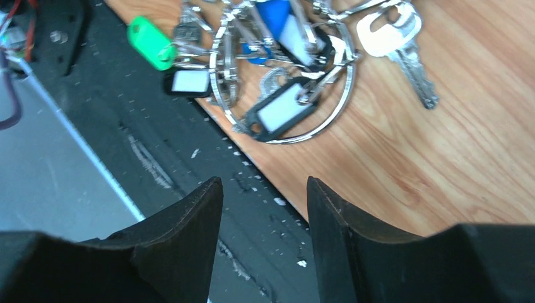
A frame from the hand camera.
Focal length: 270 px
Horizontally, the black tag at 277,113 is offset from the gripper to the right.
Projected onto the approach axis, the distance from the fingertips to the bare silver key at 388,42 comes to four centimetres.
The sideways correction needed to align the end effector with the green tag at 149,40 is eight centimetres left.
